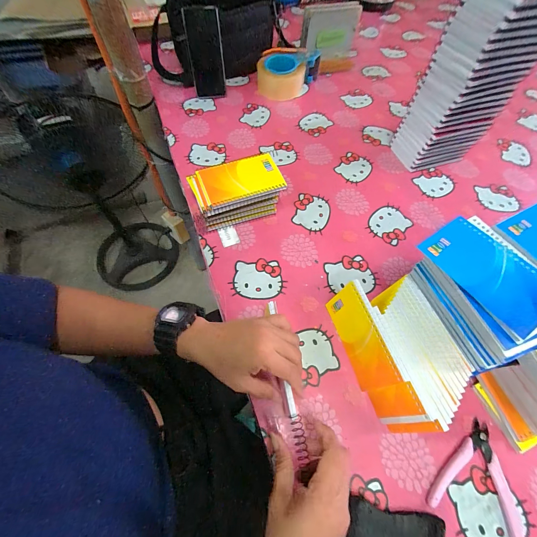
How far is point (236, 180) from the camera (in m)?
0.44
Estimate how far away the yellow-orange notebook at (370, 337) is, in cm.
35.1
